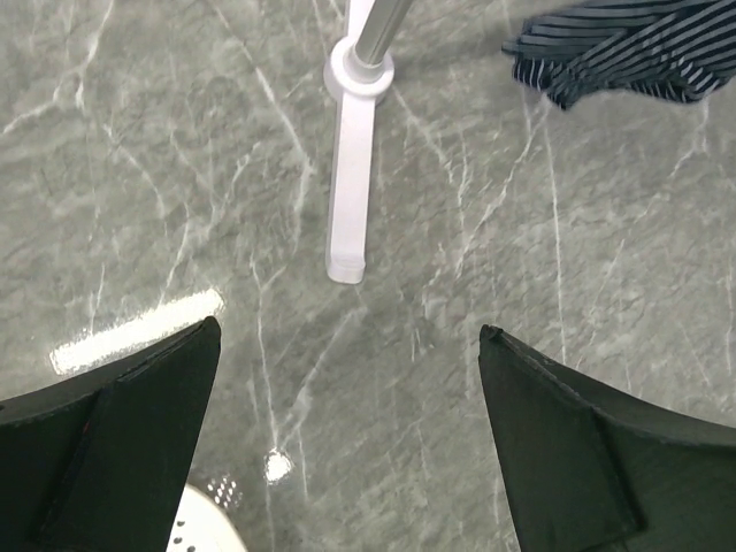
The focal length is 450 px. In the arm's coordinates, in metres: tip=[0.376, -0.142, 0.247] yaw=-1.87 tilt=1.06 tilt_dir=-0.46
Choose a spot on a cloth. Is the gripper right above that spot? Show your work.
Cloth: at (660, 48)
Spot straight below the gripper: (283, 341)
Offset right in the picture ≈ 0.209 m
Offset up in the picture ≈ 0.182 m
Picture right, in the arm's axes = (cos(yaw), sin(yaw)) = (cos(-1.87), sin(-1.87)) = (-0.295, -0.956)
Picture up, in the arm's axes = (-sin(yaw), cos(yaw)) = (0.956, -0.295)
Move = offset right × picture right + offset up × picture up = 0.209 × (-0.295, -0.956) + 0.182 × (0.956, -0.295) = (0.112, -0.253) m
Goal = tip + move = (0.376, -0.142) + (0.112, -0.253) = (0.488, -0.395) m
Length of the move = √(0.112² + (-0.253)²) = 0.277 m
Lined up (within 0.02 m)? 0.277 ≥ 0.02, so no
